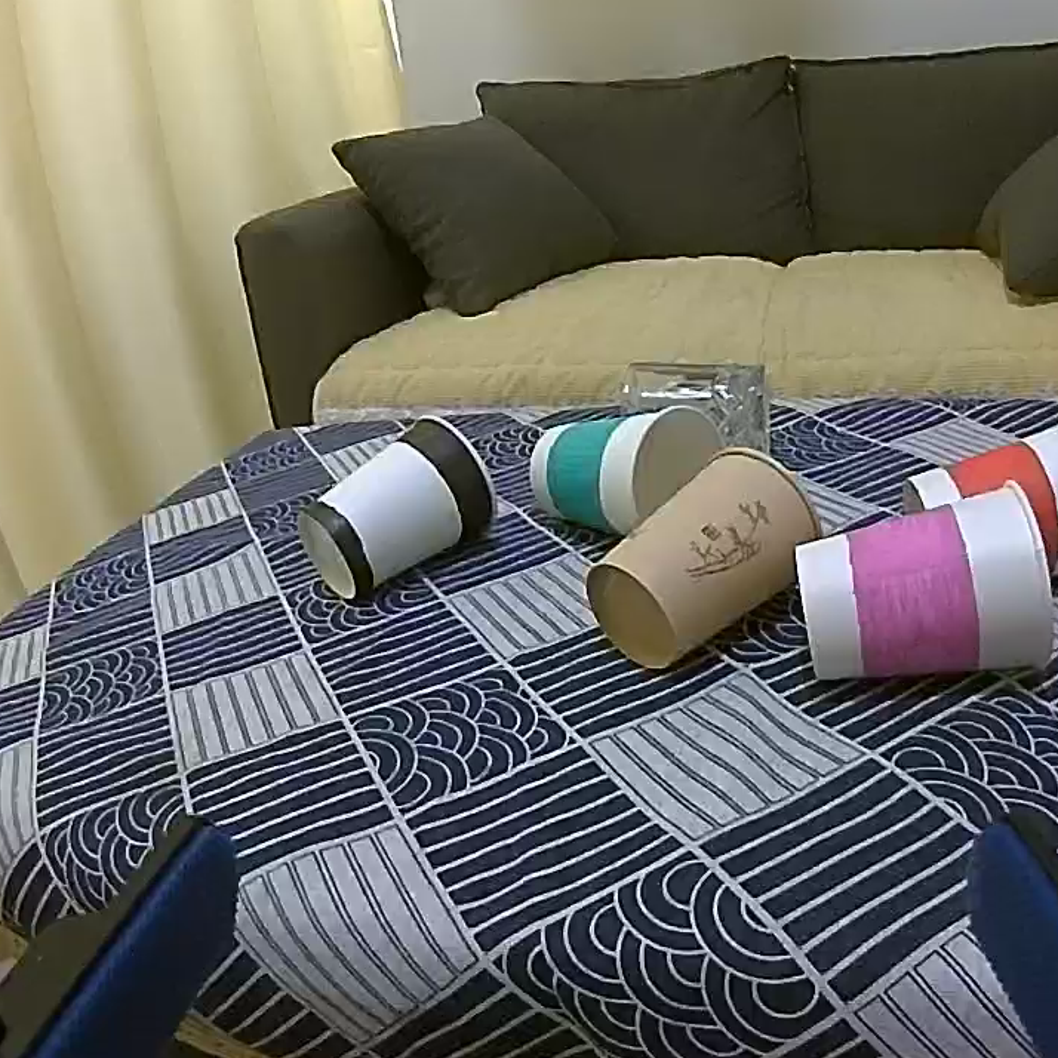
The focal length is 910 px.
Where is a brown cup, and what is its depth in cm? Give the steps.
Location: (701, 553)
Opposite edges: (615, 646), (794, 482)
Apparent span = sqrt((794 - 615)**2 + (646 - 482)**2) = 243 px
Actual span ~ 10.5 cm
Depth = focal length * actual span / apparent span = 910 * 10.5 / 243 = 39.3 cm
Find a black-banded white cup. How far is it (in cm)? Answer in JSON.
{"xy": [397, 513], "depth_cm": 46.7}
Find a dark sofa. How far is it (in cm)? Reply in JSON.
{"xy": [786, 217], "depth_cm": 137.9}
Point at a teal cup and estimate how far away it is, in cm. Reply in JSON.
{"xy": [614, 468], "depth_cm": 45.2}
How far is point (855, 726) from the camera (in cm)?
32.8
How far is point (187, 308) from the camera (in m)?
1.249
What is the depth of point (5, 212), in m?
0.899
